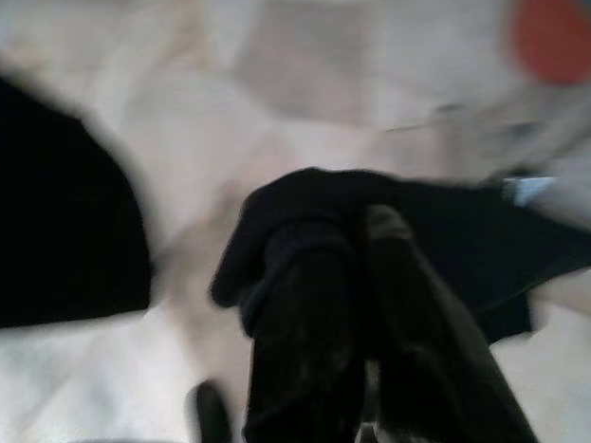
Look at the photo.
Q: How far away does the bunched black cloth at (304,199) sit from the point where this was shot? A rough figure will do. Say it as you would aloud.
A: Nine centimetres
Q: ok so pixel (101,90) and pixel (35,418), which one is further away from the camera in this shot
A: Pixel (101,90)
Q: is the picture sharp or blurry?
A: pretty blurry
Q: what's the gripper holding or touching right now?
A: it looks like it's gripping some bunched-up black cloth.
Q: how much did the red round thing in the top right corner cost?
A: can't tell from the photo
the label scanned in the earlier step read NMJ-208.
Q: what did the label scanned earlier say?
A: NMJ-208
